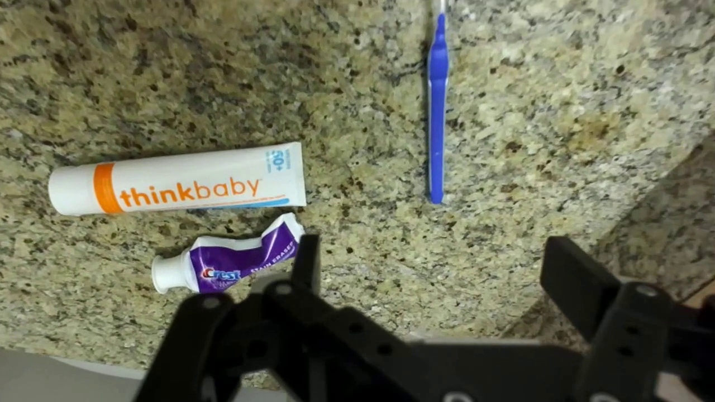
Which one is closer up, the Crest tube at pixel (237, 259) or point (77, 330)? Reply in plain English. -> The Crest tube at pixel (237, 259) and point (77, 330) differ in depth, and the closer of them is the Crest tube at pixel (237, 259).
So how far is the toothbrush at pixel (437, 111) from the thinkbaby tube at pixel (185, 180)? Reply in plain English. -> The distance from the toothbrush at pixel (437, 111) to the thinkbaby tube at pixel (185, 180) is 17.1 cm.
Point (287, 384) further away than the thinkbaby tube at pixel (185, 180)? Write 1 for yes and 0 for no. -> 0
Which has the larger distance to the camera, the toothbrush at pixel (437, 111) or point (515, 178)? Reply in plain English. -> Of the toothbrush at pixel (437, 111) and point (515, 178), the more remote from the camera is point (515, 178).
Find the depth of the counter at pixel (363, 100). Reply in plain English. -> The counter at pixel (363, 100) appears at a camera distance of 26.5 cm.
